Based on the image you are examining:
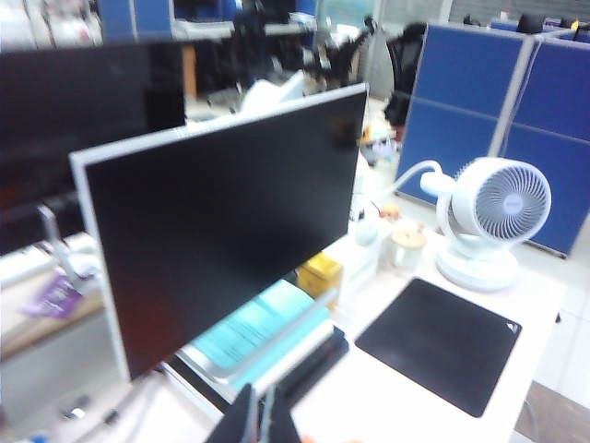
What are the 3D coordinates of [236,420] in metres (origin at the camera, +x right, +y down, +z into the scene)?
(-0.013, 0.038, 0.081)

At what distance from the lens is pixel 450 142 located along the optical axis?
101.15 inches

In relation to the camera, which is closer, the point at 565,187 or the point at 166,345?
the point at 166,345

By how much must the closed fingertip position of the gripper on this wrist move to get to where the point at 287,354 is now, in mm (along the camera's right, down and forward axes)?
(-19, 201, 664)

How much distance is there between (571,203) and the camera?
2.283m

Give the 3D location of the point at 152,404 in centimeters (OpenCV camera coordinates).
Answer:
(-26.4, 32.0, 73.9)

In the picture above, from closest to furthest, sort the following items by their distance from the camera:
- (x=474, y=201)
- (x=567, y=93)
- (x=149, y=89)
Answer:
(x=149, y=89) < (x=474, y=201) < (x=567, y=93)

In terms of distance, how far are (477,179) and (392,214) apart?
0.982 ft

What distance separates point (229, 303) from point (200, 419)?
0.224m

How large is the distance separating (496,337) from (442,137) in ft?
6.130

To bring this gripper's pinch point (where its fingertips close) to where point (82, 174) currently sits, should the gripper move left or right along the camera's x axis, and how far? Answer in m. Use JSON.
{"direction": "left", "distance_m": 0.202}

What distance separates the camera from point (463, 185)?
100.7 cm

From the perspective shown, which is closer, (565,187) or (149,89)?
(149,89)

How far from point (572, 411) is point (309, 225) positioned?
5.009 feet

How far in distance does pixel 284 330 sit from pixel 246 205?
27.9cm

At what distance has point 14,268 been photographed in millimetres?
807

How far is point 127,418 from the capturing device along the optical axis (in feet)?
2.344

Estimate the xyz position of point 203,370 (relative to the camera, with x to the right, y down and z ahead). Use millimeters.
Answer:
(-163, 242, 688)

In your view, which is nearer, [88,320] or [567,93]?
[88,320]

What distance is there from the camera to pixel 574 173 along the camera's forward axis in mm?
2213

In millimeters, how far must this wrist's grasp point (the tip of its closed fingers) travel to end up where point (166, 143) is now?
413

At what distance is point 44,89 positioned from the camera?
657 mm

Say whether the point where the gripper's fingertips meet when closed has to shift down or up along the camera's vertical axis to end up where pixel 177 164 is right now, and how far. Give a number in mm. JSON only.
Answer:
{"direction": "up", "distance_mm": 105}

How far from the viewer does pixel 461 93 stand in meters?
2.416

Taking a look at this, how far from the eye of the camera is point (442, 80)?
8.060 feet

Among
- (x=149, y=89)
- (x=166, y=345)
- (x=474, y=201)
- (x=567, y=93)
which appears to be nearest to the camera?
(x=166, y=345)

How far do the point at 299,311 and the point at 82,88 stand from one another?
55.1 centimetres
